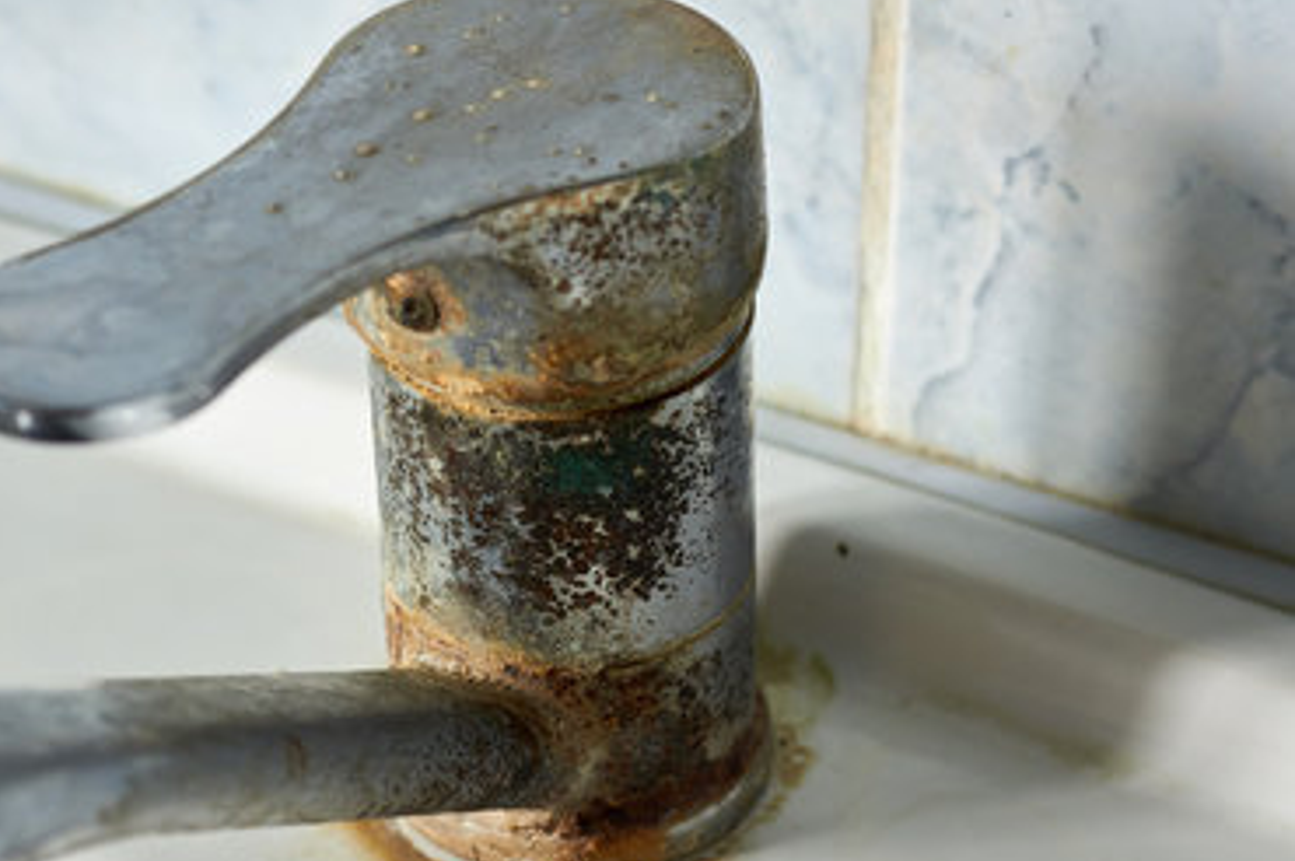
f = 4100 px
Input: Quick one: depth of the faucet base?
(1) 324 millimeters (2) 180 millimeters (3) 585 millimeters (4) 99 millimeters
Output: (3) 585 millimeters
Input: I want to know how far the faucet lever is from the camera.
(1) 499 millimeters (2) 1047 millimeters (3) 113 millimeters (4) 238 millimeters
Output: (1) 499 millimeters
